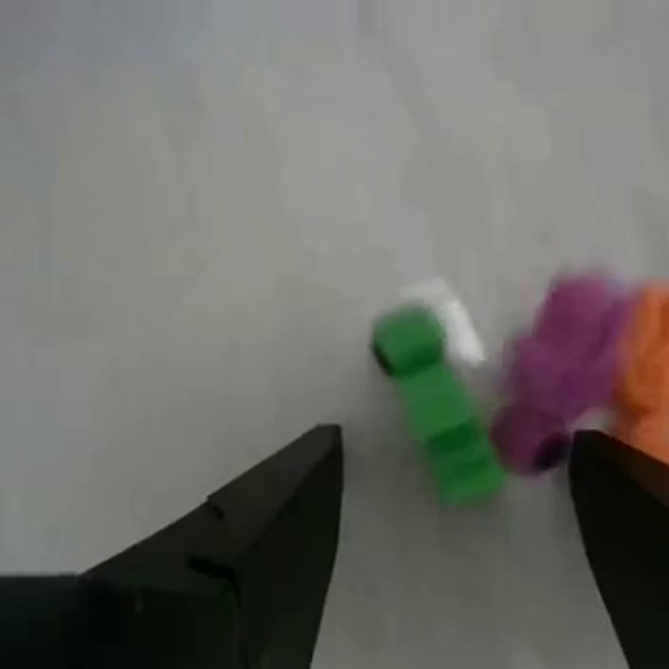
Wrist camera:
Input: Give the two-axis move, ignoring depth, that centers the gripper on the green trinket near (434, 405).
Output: Shift 0.5 centimetres to the left and 1.2 centimetres up.
